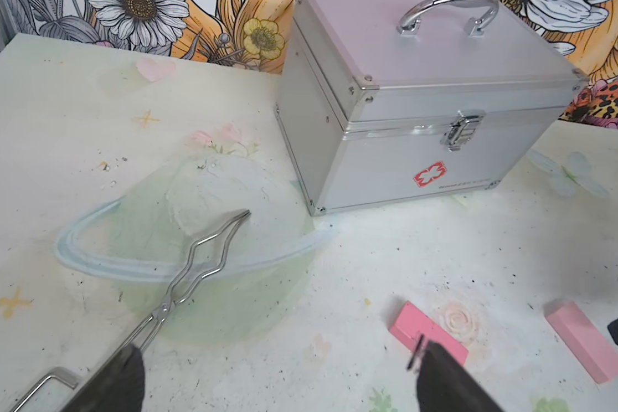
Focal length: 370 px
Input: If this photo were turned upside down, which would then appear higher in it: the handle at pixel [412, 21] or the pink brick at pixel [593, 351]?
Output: the pink brick
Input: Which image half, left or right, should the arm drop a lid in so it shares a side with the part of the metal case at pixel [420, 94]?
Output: right
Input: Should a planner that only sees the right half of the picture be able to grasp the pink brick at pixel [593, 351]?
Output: yes
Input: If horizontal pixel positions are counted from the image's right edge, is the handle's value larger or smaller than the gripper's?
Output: smaller
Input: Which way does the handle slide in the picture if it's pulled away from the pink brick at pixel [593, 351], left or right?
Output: left
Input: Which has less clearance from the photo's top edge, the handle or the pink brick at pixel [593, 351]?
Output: the handle
